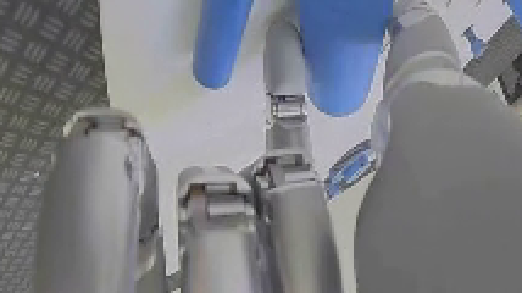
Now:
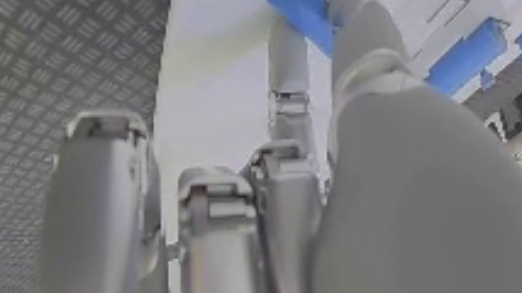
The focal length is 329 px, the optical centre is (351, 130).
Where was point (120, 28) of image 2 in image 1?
[91, 55]
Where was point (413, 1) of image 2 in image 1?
out of view
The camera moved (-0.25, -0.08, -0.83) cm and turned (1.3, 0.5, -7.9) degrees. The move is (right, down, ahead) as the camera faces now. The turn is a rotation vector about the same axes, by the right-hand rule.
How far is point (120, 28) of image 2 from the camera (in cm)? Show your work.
Match in image 1: (91, 55)
Lens distortion: too large to triangulate
Estimated depth ≈ 9.1 cm
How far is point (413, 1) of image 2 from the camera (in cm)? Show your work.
Match in image 1: out of view, so can't triangulate
Estimated depth ≈ 15.7 cm
